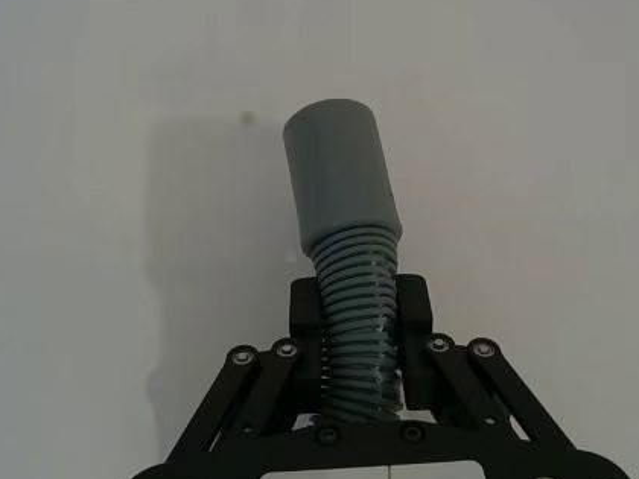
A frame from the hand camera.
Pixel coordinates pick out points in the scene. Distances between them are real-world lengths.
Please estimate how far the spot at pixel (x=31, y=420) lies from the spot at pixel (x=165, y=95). 10.2 centimetres
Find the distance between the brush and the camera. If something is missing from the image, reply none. none
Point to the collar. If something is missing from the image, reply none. (x=343, y=171)
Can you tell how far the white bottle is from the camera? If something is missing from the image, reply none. none
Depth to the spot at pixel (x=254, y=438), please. 12.3 centimetres
